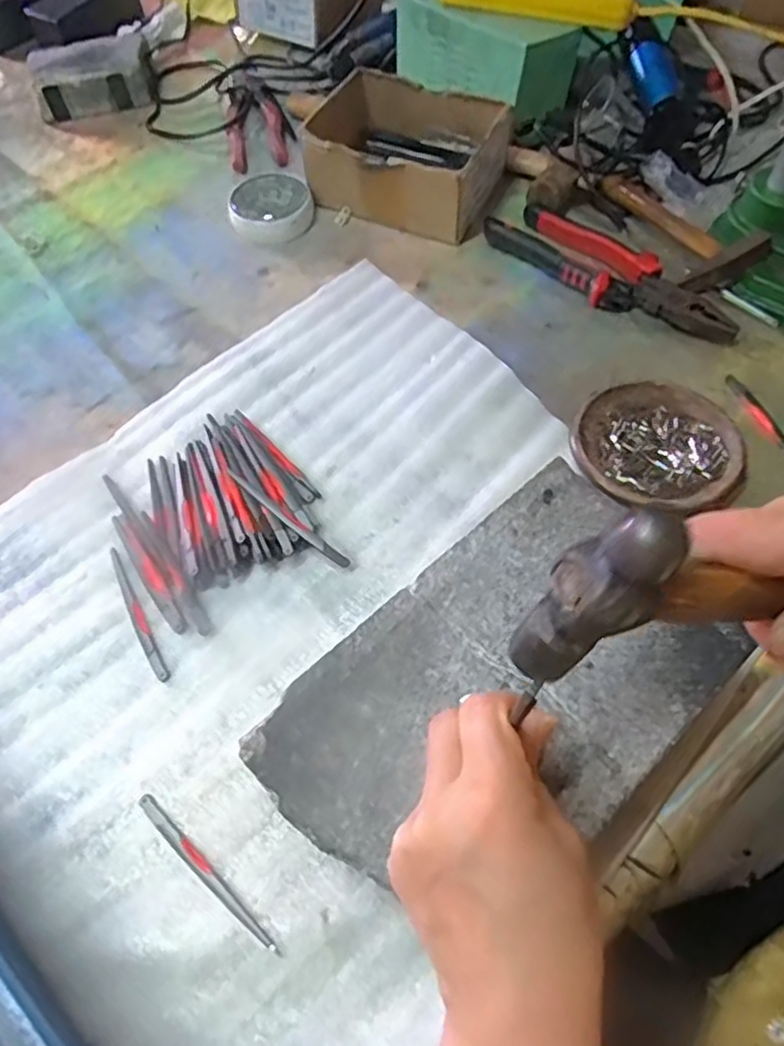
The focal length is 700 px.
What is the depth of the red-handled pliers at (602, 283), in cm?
57.3
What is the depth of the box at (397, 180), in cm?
63.9
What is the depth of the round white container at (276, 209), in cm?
65.0
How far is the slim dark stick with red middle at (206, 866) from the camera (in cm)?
36.2
